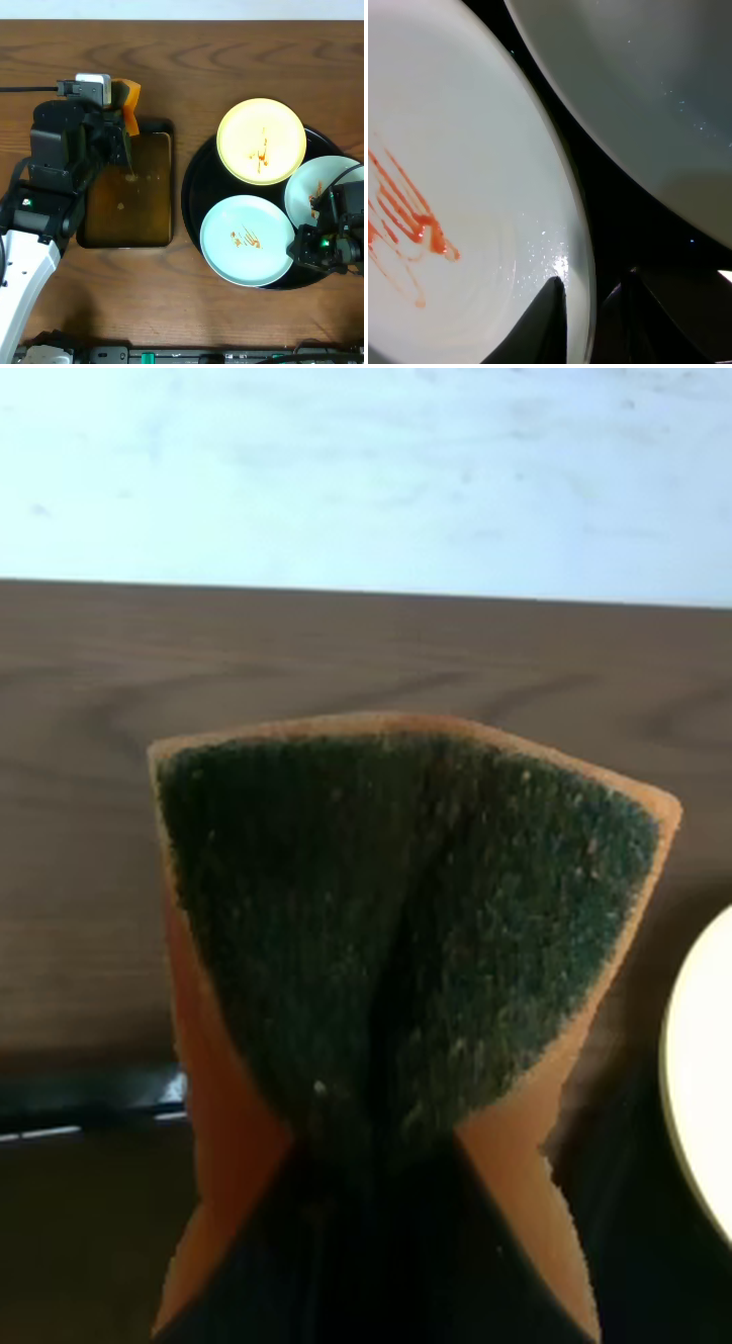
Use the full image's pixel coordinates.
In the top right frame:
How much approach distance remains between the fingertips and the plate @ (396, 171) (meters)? Around 0.038 m forward.
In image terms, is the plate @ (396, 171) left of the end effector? yes
